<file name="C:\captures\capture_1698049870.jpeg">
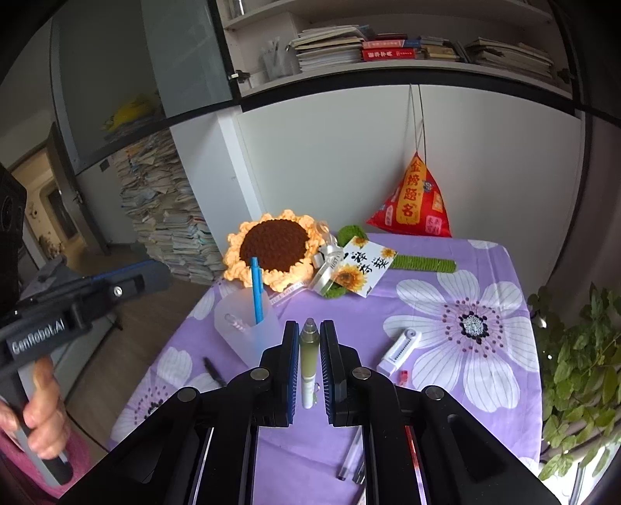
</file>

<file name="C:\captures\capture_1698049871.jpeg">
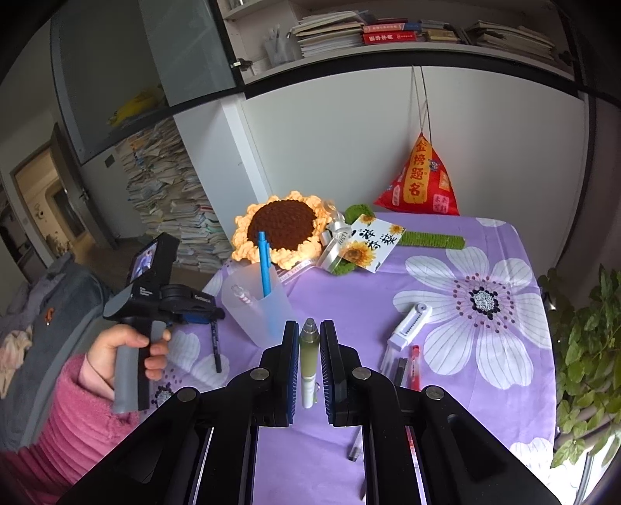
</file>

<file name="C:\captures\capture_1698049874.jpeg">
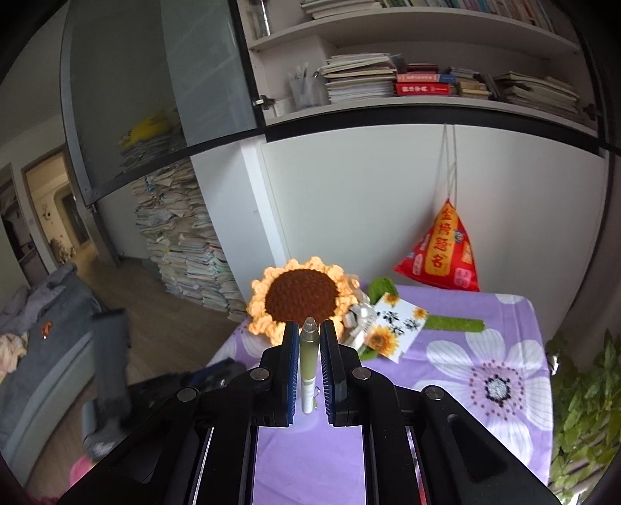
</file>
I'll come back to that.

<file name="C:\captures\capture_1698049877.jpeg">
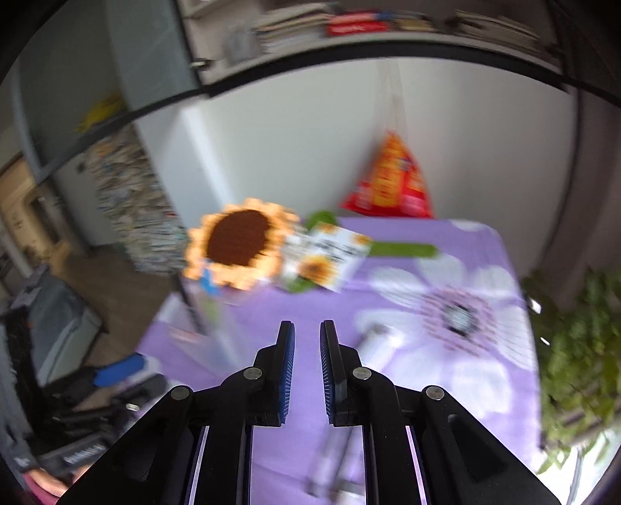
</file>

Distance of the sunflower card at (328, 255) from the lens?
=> 34.9 centimeters.
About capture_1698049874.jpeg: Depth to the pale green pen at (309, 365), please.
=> 12.6 centimeters.
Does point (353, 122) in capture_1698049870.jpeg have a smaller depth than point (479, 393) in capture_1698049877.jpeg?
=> Nope.
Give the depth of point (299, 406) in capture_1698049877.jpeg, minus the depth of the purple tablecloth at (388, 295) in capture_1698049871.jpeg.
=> -9.5 centimeters.
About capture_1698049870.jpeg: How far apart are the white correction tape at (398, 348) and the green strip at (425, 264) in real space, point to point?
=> 16.6 centimeters.
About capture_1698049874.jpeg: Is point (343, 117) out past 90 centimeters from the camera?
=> Nope.
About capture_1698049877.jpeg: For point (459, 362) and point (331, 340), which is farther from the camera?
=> Point (459, 362).
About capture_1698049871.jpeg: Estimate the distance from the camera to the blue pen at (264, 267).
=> 28.1 centimeters.
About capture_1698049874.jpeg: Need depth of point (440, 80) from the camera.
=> 35.5 centimeters.
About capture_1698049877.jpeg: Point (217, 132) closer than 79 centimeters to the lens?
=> Yep.
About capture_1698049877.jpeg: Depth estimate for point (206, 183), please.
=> 65.0 centimeters.
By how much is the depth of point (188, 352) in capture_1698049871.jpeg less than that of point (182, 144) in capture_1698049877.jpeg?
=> 24.0 centimeters.
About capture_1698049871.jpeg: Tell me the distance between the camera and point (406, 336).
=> 24.8 centimeters.
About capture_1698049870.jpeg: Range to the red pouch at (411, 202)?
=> 48.0 centimeters.
